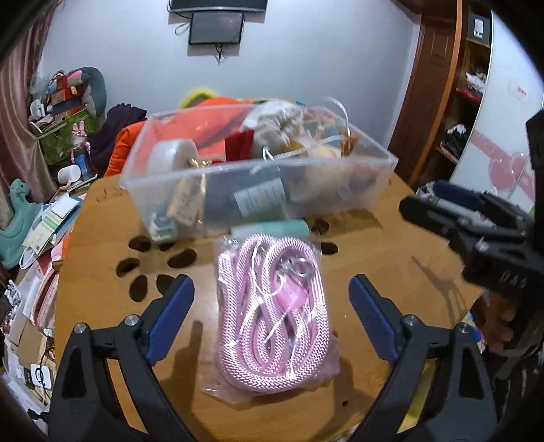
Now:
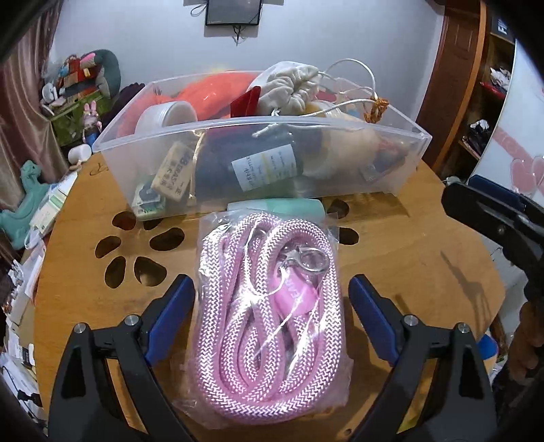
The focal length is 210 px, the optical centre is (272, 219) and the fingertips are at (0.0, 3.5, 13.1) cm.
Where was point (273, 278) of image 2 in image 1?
[274, 283]
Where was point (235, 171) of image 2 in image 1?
[236, 201]
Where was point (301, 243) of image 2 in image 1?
[292, 255]
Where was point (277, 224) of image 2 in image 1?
[273, 243]
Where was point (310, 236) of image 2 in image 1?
[299, 250]
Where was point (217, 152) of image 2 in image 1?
[221, 185]
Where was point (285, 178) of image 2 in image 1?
[276, 205]
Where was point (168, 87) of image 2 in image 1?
[168, 120]
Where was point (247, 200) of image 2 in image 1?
[246, 223]
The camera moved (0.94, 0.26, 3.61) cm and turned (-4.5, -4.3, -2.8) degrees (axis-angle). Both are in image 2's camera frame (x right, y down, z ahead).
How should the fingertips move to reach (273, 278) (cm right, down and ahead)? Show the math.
In image 1: (274, 283)
Lens distortion: small
Corrected for the turn = (274, 283) rotated by (4.5, 4.3, 2.8) degrees = (287, 266)
Disparity in x = 287 - 273 = 14 px
Pixels from centre = 287 - 272 = 15 px
Depth = (focal length * move right - pixels from centre * move ahead) / disparity = (210 * 0.94 - 15 * 3.61) / 14 = (197.4 - 54.15) / 14 = 143.25 / 14 = 10.2 cm
Right of the camera = (x - centre x) * depth / focal length = (273 - 272) * 10.2 / 210 = 0.0 cm
Down from the camera = (y - centre y) * depth / focal length = (278 - 219) * 10.2 / 210 = 2.9 cm
Offset = (right, down, depth) - fingertips = (0.0, 2.9, 10.2) - (0.0, 3.5, 13.1) = (0.0, -0.6, -2.9) cm
Between the fingers? maybe
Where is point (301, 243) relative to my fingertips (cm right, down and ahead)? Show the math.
In image 1: (292, 255)
Lens distortion: small
Corrected for the turn = (292, 255) rotated by (4.5, 4.3, 2.8) degrees = (306, 240)
Disparity in x = 306 - 301 = 5 px, too small to triangulate
Depth by eye ~ 12.0 cm
Right of the camera = (x - centre x) * depth / focal length = (301 - 272) * 12.0 / 210 = 1.7 cm
Down from the camera = (y - centre y) * depth / focal length = (243 - 219) * 12.0 / 210 = 1.4 cm
Offset = (right, down, depth) - fingertips = (1.7, 1.4, 12.0) - (0.0, 3.5, 13.1) = (1.7, -2.1, -1.1) cm
Between the fingers? no
